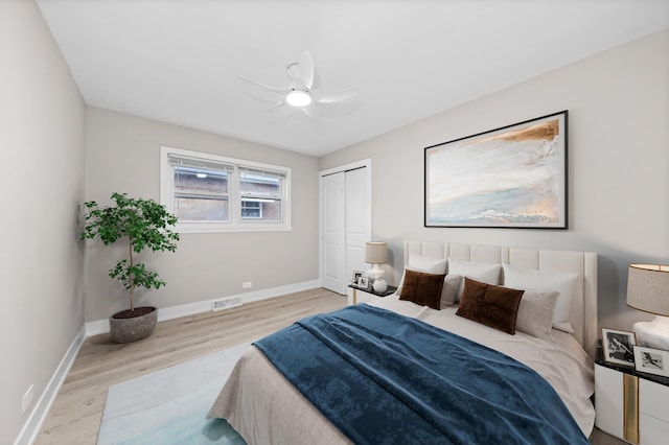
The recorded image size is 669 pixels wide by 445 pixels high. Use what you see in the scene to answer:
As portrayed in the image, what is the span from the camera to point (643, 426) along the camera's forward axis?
1445 millimetres

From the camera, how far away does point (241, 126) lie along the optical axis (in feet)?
11.7

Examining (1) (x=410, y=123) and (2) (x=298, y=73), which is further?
(1) (x=410, y=123)

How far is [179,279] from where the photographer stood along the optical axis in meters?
3.52

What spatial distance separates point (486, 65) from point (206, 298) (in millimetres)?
4446

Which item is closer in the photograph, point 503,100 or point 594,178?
point 594,178

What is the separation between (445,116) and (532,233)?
165 centimetres

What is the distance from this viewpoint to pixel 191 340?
2.86m

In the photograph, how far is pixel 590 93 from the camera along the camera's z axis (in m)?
2.06

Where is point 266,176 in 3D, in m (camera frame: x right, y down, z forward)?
(-1.24, -0.84, 4.46)

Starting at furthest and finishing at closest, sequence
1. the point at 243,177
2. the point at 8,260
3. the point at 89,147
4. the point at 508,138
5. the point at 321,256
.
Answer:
1. the point at 321,256
2. the point at 243,177
3. the point at 89,147
4. the point at 508,138
5. the point at 8,260

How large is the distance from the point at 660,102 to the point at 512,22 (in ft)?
4.04

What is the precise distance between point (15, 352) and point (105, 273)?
1.90 metres

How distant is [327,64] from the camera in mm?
2158

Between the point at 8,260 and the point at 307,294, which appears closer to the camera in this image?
the point at 8,260

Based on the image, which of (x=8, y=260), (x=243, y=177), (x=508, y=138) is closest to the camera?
(x=8, y=260)

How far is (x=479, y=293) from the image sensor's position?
6.77 feet

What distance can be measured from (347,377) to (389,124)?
3.19 meters

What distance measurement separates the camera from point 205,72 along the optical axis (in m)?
2.31

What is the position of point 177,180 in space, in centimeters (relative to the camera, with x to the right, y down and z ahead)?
(-232, -63, 363)

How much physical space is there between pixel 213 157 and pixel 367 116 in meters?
2.41

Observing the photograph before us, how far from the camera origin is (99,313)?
3.00 meters

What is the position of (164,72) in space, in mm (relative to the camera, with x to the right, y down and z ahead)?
(-1605, -1417, 2326)
